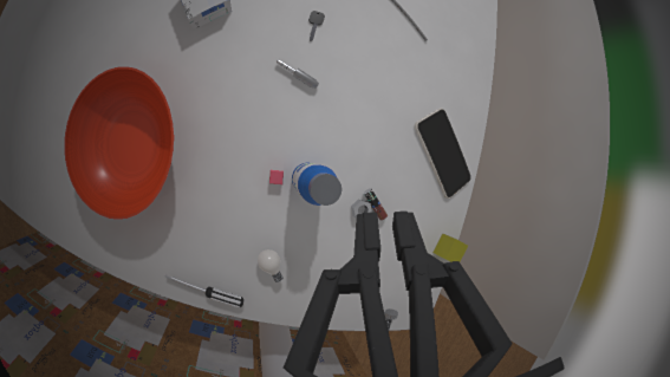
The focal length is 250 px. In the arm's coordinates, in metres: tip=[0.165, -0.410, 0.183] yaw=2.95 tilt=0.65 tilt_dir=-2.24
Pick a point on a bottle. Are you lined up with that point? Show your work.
Bottle: at (319, 186)
Going straight down, the gripper lands at: (331, 190)
Gap right in the picture ≈ -0.011 m
Gap up in the picture ≈ 0.005 m
Picture right, in the arm's axes = (cos(yaw), sin(yaw)) = (cos(2.95), sin(2.95)) = (-0.982, 0.190)
Picture up, in the arm's axes = (-sin(yaw), cos(yaw)) = (-0.190, -0.982)
Move = gap right × picture right + gap up × picture up = -0.011 × (-0.982, 0.190) + 0.005 × (-0.190, -0.982) = (0.010, -0.007) m
Target = tip + move = (0.165, -0.410) + (0.010, -0.007) = (0.175, -0.417) m
Distance to move = √(0.010² + (-0.007)²) = 0.012 m
Lined up (within 0.02 m)? 0.012 < 0.02, so yes
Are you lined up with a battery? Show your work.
Battery: at (375, 203)
Going straight down, the gripper lands at: (331, 190)
Gap right in the picture ≈ 0.089 m
Gap up in the picture ≈ -0.040 m
Picture right, in the arm's axes = (cos(yaw), sin(yaw)) = (cos(2.95), sin(2.95)) = (-0.982, 0.190)
Picture up, in the arm's axes = (-sin(yaw), cos(yaw)) = (-0.190, -0.982)
Move = gap right × picture right + gap up × picture up = 0.089 × (-0.982, 0.190) + (-0.040) × (-0.190, -0.982) = (-0.080, 0.056) m
Target = tip + move = (0.165, -0.410) + (-0.080, 0.056) = (0.085, -0.354) m
Distance to move = √((-0.080)² + 0.056²) = 0.098 m
Lined up (within 0.02 m)? 0.098 ≥ 0.02, so no
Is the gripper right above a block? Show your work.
Block: at (277, 177)
Going straight down, the gripper lands at: (331, 190)
Gap right in the picture ≈ -0.047 m
Gap up in the picture ≈ 0.005 m
Picture right, in the arm's axes = (cos(yaw), sin(yaw)) = (cos(2.95), sin(2.95)) = (-0.982, 0.190)
Picture up, in the arm's axes = (-sin(yaw), cos(yaw)) = (-0.190, -0.982)
Move = gap right × picture right + gap up × picture up = -0.047 × (-0.982, 0.190) + 0.005 × (-0.190, -0.982) = (0.045, -0.014) m
Target = tip + move = (0.165, -0.410) + (0.045, -0.014) = (0.210, -0.424) m
Distance to move = √(0.045² + (-0.014)²) = 0.047 m
Lined up (within 0.02 m)? 0.047 ≥ 0.02, so no
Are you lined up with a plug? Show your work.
Plug: at (300, 75)
Going straight down, the gripper lands at: (331, 190)
Gap right in the picture ≈ -0.014 m
Gap up in the picture ≈ 0.141 m
Picture right, in the arm's axes = (cos(yaw), sin(yaw)) = (cos(2.95), sin(2.95)) = (-0.982, 0.190)
Picture up, in the arm's axes = (-sin(yaw), cos(yaw)) = (-0.190, -0.982)
Move = gap right × picture right + gap up × picture up = -0.014 × (-0.982, 0.190) + 0.141 × (-0.190, -0.982) = (-0.013, -0.141) m
Target = tip + move = (0.165, -0.410) + (-0.013, -0.141) = (0.152, -0.551) m
Distance to move = √((-0.013)² + (-0.141)²) = 0.142 m
Lined up (within 0.02 m)? 0.142 ≥ 0.02, so no
